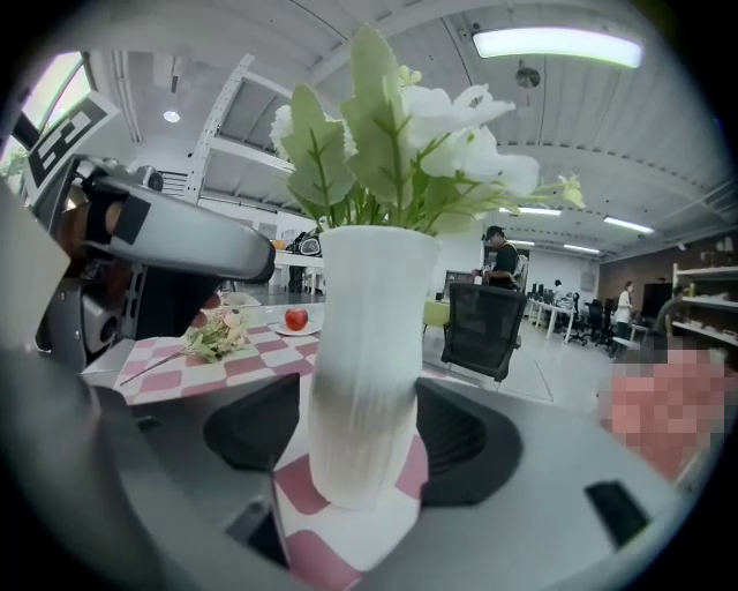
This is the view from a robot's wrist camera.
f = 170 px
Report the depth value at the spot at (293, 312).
55.2 centimetres

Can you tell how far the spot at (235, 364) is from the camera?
32.3 centimetres

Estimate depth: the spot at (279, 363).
36.4 centimetres

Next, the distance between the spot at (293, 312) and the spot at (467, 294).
101.2 centimetres

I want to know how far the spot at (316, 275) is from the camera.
422.3 centimetres

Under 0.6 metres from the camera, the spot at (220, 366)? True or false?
true

